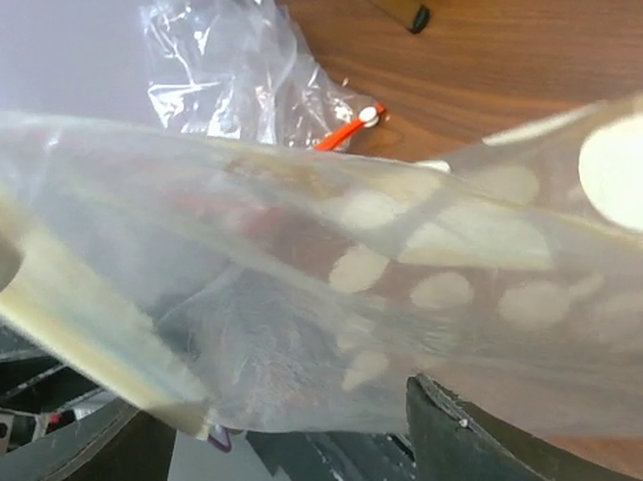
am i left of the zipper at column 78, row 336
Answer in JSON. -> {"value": false}
